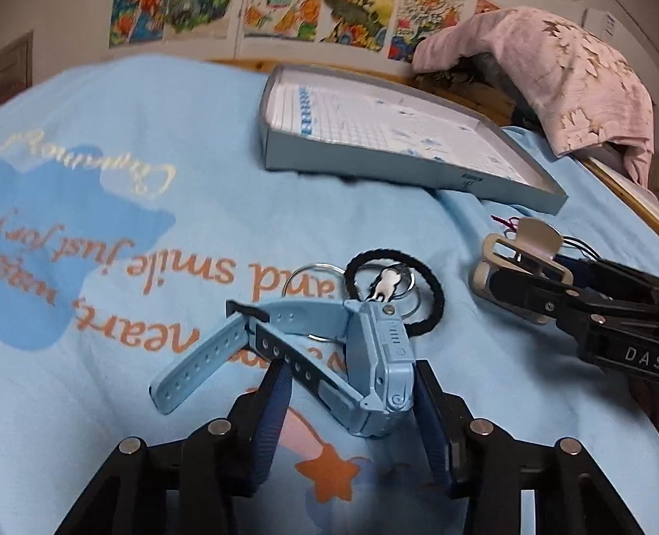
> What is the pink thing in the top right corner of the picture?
A floral-patterned cloth
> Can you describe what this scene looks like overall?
A light blue printed cloth covers a surface, with several small items lying on it and black gripper parts reaching in from the bottom and the right. Farther back there is a shallow open box and a pink floral cloth draped over something. Colourful pictures hang on the wall behind.
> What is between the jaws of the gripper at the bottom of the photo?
A light blue watch with a strap
> distance camera the bed sheet located at (100, 391)
In m, please. Number only.
0.083
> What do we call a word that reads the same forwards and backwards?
A word that reads the same in both directions is called a palindrome.
